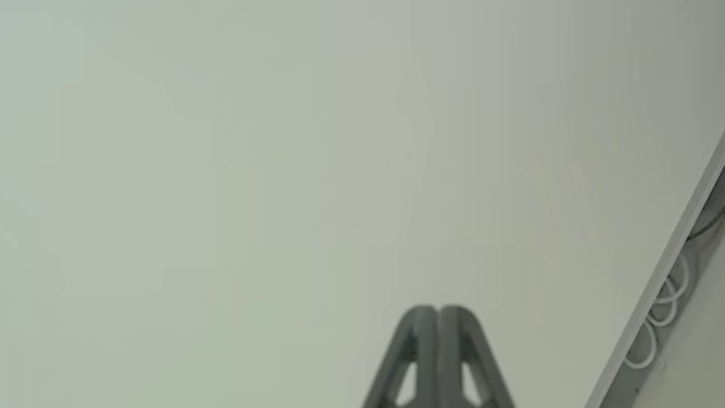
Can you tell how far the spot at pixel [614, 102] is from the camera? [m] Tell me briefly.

About 0.651 meters.

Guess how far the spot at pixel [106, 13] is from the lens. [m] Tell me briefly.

Maybe 0.627 meters.

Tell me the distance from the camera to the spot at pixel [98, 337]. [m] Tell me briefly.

Looks like 0.747 meters.

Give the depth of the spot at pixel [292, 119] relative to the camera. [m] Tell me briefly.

About 0.659 meters from the camera.

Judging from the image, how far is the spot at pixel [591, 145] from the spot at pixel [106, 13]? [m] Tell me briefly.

Roughly 0.494 meters in a straight line.

